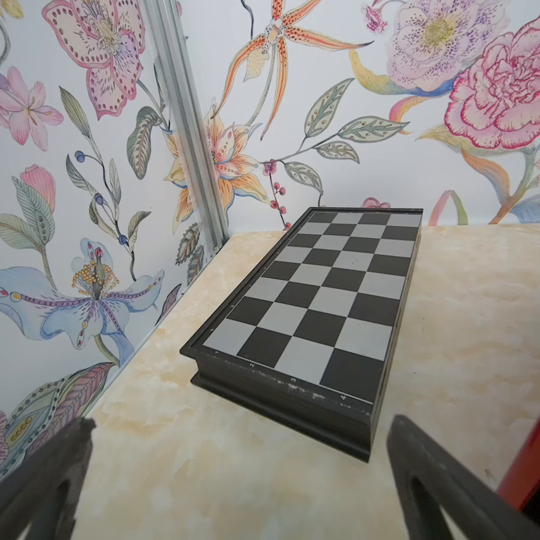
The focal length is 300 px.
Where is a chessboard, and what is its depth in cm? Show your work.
Position in the image: (322, 299)
Opposite edges: (228, 296), (397, 336)
Span in pixels = sqrt((397 - 228)^2 + (336 - 296)^2) = 174 px
True span ≈ 15.8 cm
Distance from the camera = focal length * true span / span in pixels = 300 * 15.8 / 174 = 27.2 cm
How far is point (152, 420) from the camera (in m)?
0.26
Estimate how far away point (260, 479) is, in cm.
20.3
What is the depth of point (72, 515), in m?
0.09
